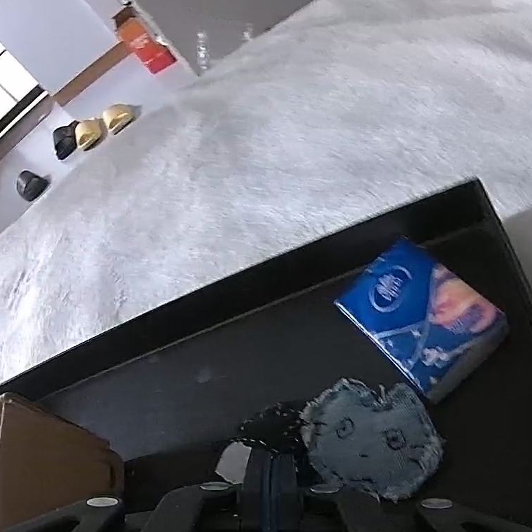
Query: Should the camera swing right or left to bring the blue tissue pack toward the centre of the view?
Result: right
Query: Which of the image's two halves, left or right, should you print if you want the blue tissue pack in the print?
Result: right
